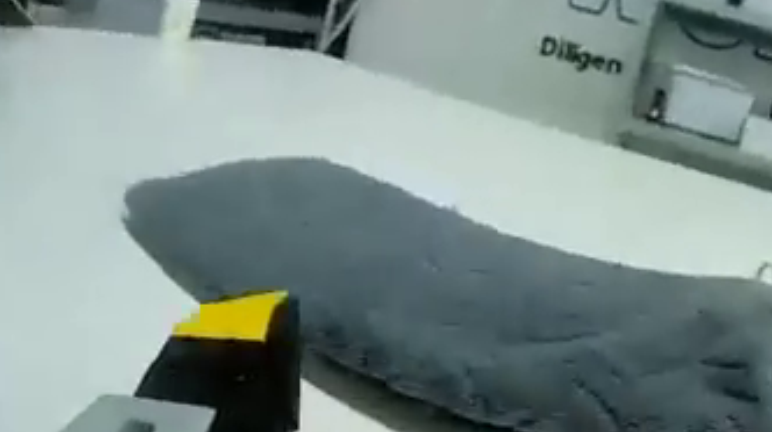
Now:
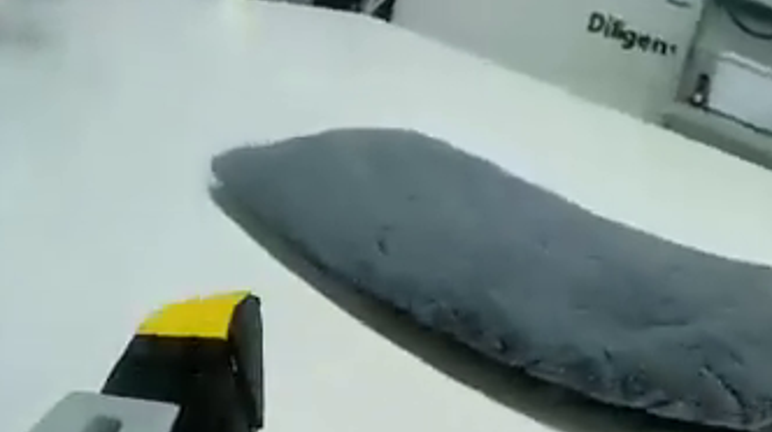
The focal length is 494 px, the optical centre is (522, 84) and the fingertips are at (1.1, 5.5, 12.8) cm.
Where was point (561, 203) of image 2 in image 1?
[461, 221]
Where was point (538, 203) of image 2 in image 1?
[435, 222]
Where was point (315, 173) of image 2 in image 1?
[219, 202]
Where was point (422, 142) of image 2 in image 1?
[327, 169]
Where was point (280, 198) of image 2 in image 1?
[186, 228]
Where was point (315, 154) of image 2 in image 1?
[221, 184]
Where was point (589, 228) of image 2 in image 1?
[487, 245]
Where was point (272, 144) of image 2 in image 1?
[183, 175]
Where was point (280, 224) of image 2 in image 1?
[186, 253]
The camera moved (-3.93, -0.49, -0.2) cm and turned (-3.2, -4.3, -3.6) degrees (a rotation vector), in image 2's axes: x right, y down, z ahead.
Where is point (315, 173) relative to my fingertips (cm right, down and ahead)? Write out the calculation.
Match in image 1: (219, 202)
Lens distortion: too large to triangulate
Depth ≈ 23.6 cm
Right of the camera ≈ -10.7 cm
Down from the camera ≈ 4.6 cm
From the fingertips = (right, down, depth) - fingertips = (-10.7, 4.6, 23.6) - (1.1, 5.5, 12.8) = (-11.8, -0.9, 10.8) cm
If I closed now, would that point be between the fingertips? no
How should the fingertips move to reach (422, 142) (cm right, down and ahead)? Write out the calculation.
Match in image 1: (327, 169)
Lens distortion: too large to triangulate
Depth ≈ 32.7 cm
Right of the camera ≈ -6.8 cm
Down from the camera ≈ 4.0 cm
From the fingertips = (right, down, depth) - fingertips = (-6.8, 4.0, 32.7) - (1.1, 5.5, 12.8) = (-7.9, -1.5, 19.9) cm
If I closed now, would that point be between the fingertips? no
